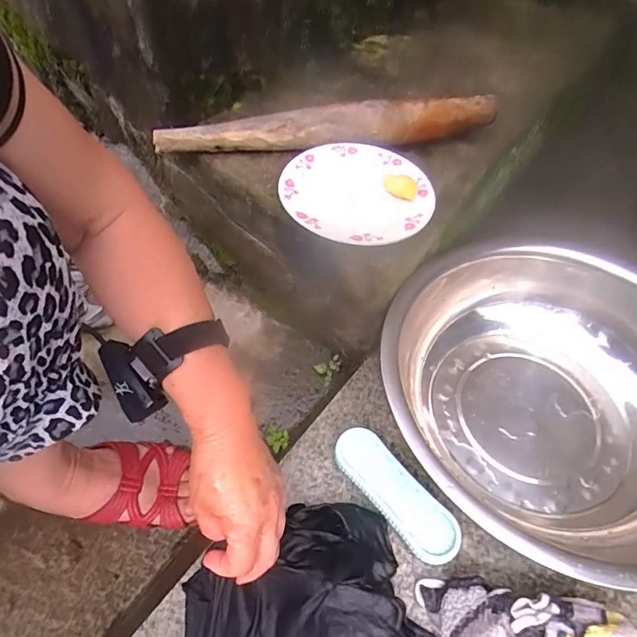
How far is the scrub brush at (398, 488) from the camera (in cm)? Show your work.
Edges: (342, 432), (453, 559)
True span across the view: about 17.7 cm
Apparent span = sqrt((453 - 342)^2 + (559 - 432)^2) = 169 px
Focal length: about 430 px
Depth = focal length * true span / apparent span = 430 * 17.7 / 169 = 45.0 cm
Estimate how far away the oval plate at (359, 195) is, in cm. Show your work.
Edges: (278, 182), (435, 205)
True span across the view: about 18.2 cm
Apparent span = sqrt((435 - 278)^2 + (205 - 182)^2) = 159 px
Depth = focal length * true span / apparent span = 430 * 18.2 / 159 = 49.2 cm
